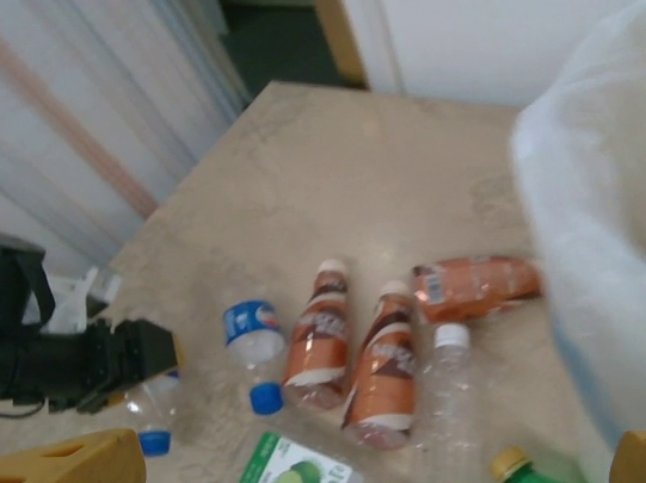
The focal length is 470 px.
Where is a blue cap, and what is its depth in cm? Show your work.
Pixel: (265, 398)
Endpoints: (262, 383), (269, 414)
Size in the image = √((269 − 262)² + (414 − 383)²) = 32 px
Real size ≈ 3.1 cm
Depth = focal length × real size ÷ size in the image = 470 × 3.1 ÷ 32 = 45.5 cm
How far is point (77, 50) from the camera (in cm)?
62.4
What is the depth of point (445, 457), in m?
0.344
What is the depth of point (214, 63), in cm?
78.4
